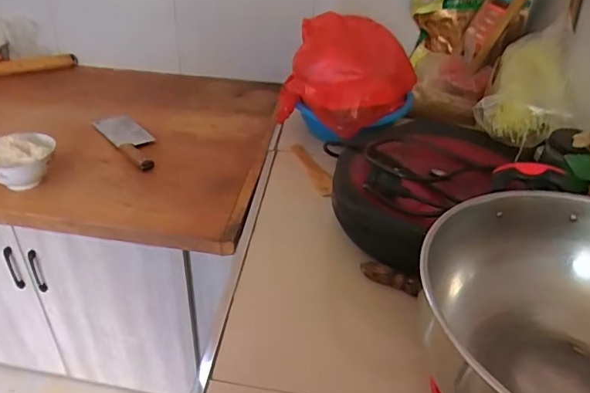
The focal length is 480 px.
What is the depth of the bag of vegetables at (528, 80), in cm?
84.5
